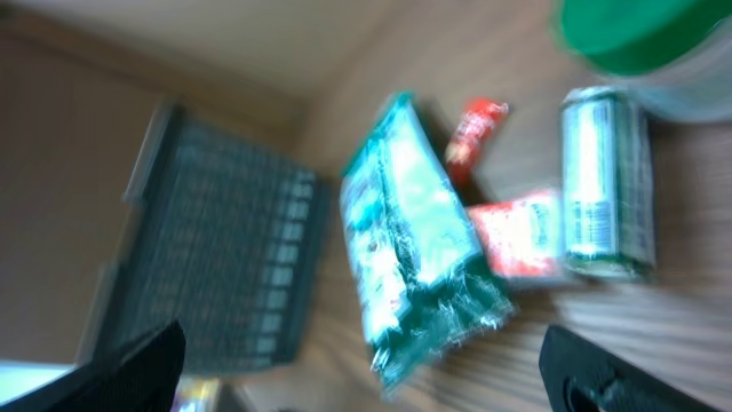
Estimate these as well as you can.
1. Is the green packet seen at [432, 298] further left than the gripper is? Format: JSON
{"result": false}
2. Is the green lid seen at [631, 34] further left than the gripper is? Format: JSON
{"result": false}
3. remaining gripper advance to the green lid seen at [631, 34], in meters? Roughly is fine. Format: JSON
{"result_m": 0.07}
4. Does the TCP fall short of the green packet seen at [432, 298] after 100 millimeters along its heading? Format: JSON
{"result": true}
